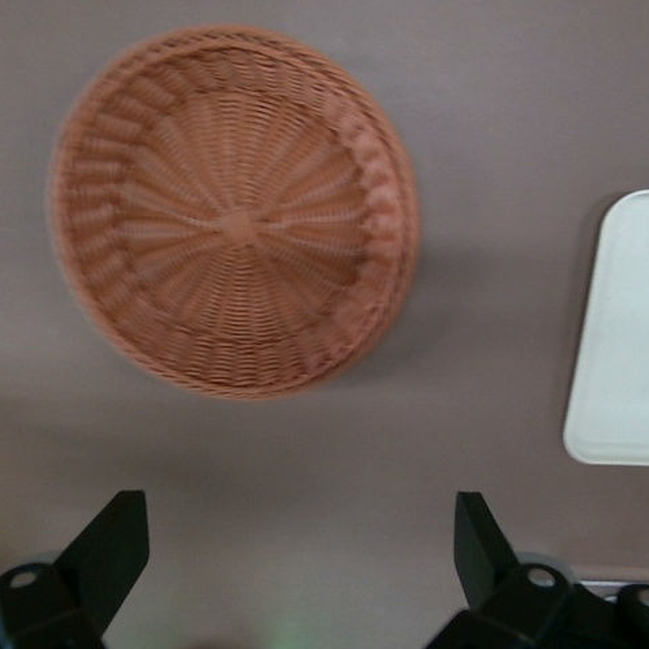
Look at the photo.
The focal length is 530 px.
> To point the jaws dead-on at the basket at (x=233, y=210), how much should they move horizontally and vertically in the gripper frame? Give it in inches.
left: 3 inches, then up: 4 inches
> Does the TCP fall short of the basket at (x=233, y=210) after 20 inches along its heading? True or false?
false
